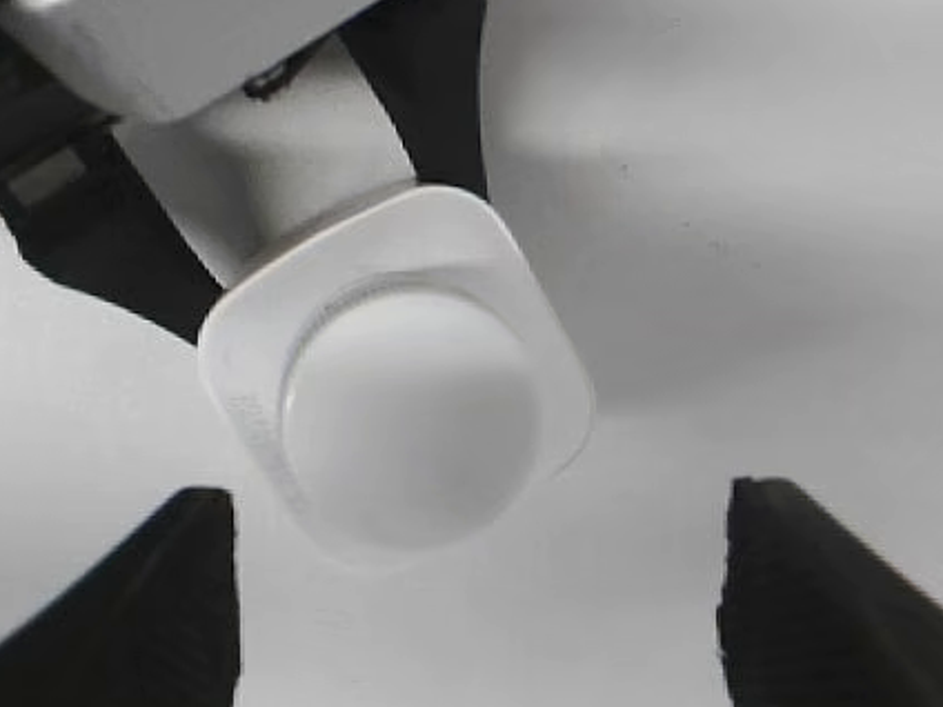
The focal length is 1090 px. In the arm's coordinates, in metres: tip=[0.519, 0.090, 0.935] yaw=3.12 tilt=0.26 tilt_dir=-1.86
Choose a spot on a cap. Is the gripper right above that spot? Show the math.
Cap: pixel (410, 407)
Where the gripper would land: (463, 464)
Offset right in the image ≈ -0.007 m
Offset up in the image ≈ 0.009 m
Image right, in the arm's axes = (cos(yaw), sin(yaw)) = (cos(3.12), sin(3.12)) = (-1.000, 0.022)
Image up, in the arm's axes = (-sin(yaw), cos(yaw)) = (-0.022, -1.000)
Move = offset right × image right + offset up × image up = -0.007 × (-1.000, 0.022) + 0.009 × (-0.022, -1.000) = (0.007, -0.009) m
New position = tip + move = (0.519, 0.090) + (0.007, -0.009) = (0.526, 0.081) m
Length of the move = √(0.007² + (-0.009)²) = 0.011 m
Lined up (within 0.02 m)? 0.011 < 0.02, so yes
